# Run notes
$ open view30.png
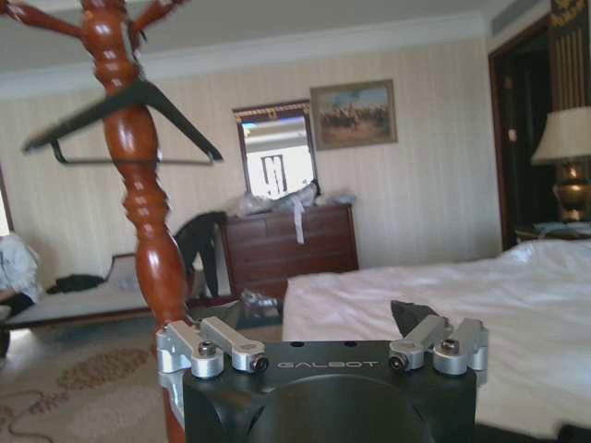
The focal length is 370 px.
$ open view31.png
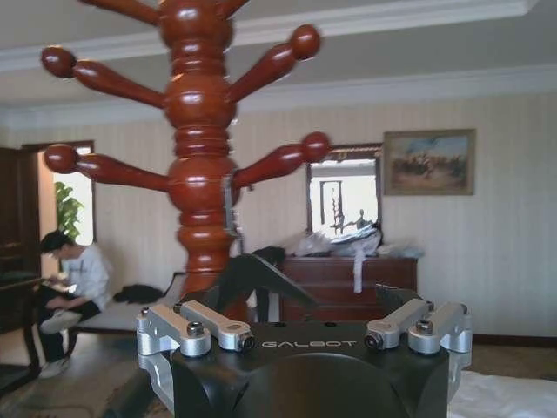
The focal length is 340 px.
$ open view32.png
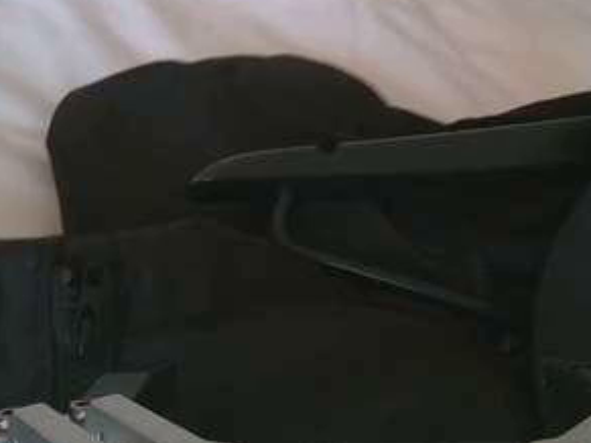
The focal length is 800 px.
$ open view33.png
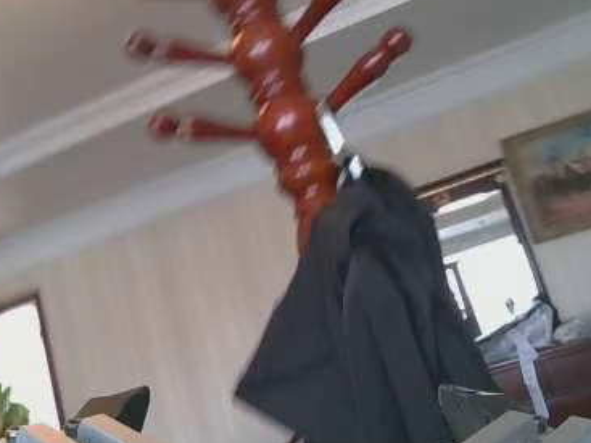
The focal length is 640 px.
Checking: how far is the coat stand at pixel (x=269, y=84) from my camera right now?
Approximately 0.69 m.
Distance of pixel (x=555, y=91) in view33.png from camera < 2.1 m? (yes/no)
No.
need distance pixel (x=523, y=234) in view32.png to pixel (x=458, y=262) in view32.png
Approximately 0.03 m.
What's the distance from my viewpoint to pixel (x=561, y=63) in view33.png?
Looks like 3.66 m.
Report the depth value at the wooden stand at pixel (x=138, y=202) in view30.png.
Close to 0.60 m.
